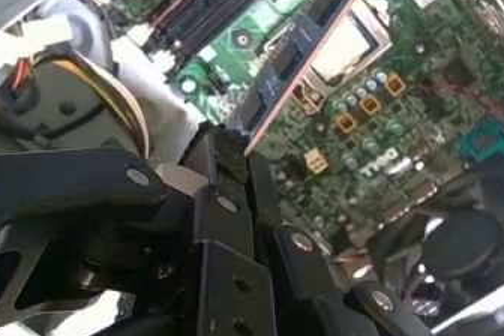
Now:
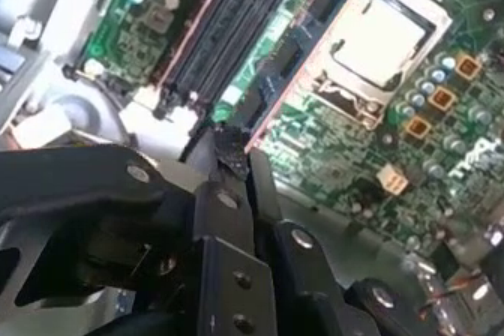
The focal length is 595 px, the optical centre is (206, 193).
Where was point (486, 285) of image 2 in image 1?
[368, 264]
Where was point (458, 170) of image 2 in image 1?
[368, 169]
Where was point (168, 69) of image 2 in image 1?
[163, 14]
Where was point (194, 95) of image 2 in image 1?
[178, 43]
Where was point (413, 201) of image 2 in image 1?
[327, 185]
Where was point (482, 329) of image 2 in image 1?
hidden
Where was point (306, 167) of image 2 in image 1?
hidden
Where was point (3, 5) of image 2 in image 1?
out of view
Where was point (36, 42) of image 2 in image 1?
out of view
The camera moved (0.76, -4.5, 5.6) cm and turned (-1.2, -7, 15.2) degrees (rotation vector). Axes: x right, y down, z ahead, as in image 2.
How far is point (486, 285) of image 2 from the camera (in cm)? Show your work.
Same point in image 1: (368, 264)
Lens distortion: small
Without the rotation = (368, 264) rotated by (1.2, 7, -15.2) degrees = (460, 198)
Disparity in y = 198 − 285 = -87 px
Pixels from centre = 198 − 193 = 5 px
Depth = (focal length × move down − pixels from centre × move ahead) ÷ disparity = (595 × (-4.5) − 5 × 5.6) ÷ (-87) = (-2677.5 − 28) ÷ (-87) = -2705.5 ÷ (-87) = 31.1 cm
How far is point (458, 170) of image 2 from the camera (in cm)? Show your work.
Same point in image 1: (368, 169)
Lens distortion: small
Without the rotation = (368, 169) rotated by (1.2, 7, -15.2) degrees = (434, 102)
Disparity in y = 102 − 170 = -68 px
Pixels from centre = 102 − 193 = -91 px
Depth = (focal length × move down − pixels from centre × move ahead) ÷ disparity = (595 × (-4.5) − (-91) × 5.6) ÷ (-68) = (-2677.5 − (-509.6)) ÷ (-68) = -2167.9 ÷ (-68) = 31.9 cm
